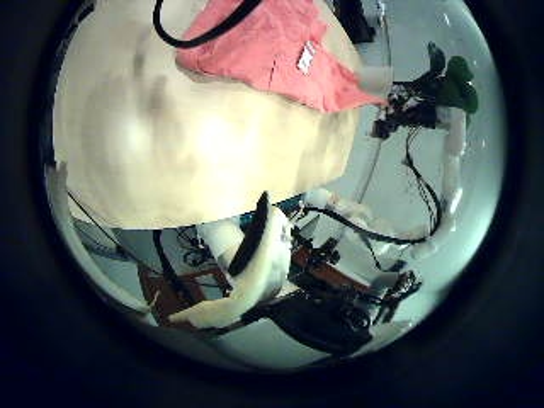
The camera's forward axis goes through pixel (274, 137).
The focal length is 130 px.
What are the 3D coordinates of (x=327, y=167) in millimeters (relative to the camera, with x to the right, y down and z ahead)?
(254, 142, 579)

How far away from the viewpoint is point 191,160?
200 mm

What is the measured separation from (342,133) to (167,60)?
27.55 inches

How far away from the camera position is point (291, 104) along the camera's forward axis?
12.88 inches

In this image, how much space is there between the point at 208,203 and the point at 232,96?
225 mm

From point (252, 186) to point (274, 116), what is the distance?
18.0 centimetres

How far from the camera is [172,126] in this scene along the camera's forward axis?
169 millimetres

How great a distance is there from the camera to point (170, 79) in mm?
149

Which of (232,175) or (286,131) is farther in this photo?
(286,131)

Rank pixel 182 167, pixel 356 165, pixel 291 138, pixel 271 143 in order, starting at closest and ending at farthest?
pixel 182 167, pixel 271 143, pixel 291 138, pixel 356 165

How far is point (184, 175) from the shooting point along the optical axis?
0.196 metres

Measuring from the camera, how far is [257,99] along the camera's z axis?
0.261 metres

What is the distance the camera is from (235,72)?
0.195 metres

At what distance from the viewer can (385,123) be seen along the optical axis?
1.182 ft

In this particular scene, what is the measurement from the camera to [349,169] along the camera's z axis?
1137mm

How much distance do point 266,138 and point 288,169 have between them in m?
0.139

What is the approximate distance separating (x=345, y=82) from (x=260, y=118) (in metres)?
0.408

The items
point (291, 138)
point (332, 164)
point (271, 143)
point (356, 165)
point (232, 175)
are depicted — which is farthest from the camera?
point (356, 165)

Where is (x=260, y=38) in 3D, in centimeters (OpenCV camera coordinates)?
(-2.4, -18.2, 19.7)

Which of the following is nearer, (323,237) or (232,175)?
(232,175)

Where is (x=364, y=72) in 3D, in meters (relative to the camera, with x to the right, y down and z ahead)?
(0.497, -0.359, 0.561)

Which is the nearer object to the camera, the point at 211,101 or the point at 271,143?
the point at 211,101

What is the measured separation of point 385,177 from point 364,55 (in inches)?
49.46
